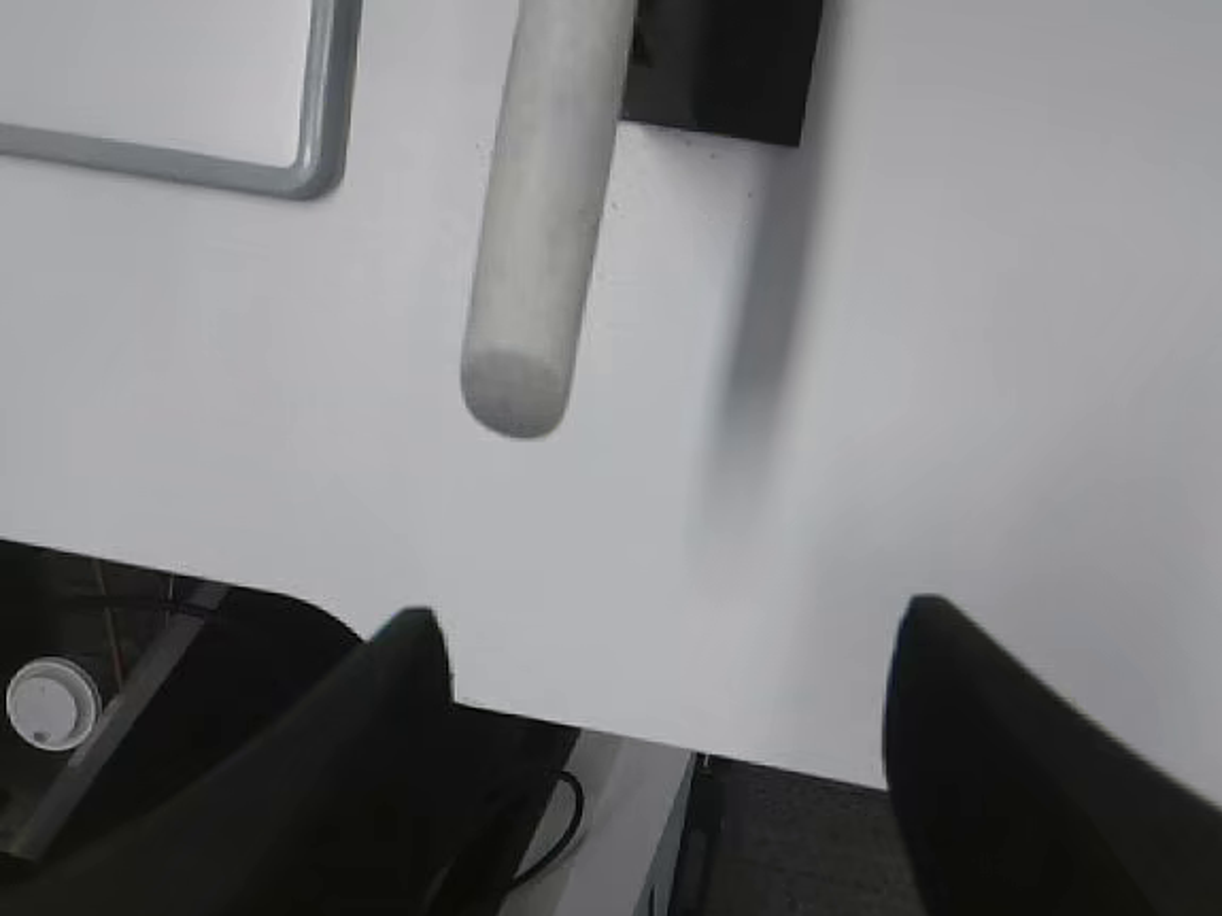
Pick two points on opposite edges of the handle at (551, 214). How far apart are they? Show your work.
True size ≈ 1.9 cm
Edges: (484, 203), (598, 223)
Size in the image = √((598 − 484)² + (223 − 203)²) = 116 px
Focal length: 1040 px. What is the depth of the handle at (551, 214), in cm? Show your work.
Depth = focal length × true size ÷ size in the image = 1040 × 1.9 ÷ 116 = 17.0 cm
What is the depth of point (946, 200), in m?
0.306
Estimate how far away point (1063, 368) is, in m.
0.310
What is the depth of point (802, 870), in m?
1.116
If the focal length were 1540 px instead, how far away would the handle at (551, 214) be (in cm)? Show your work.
Depth = focal length × true size ÷ size in the image = 1540 × 1.9 ÷ 116 = 25.2 cm
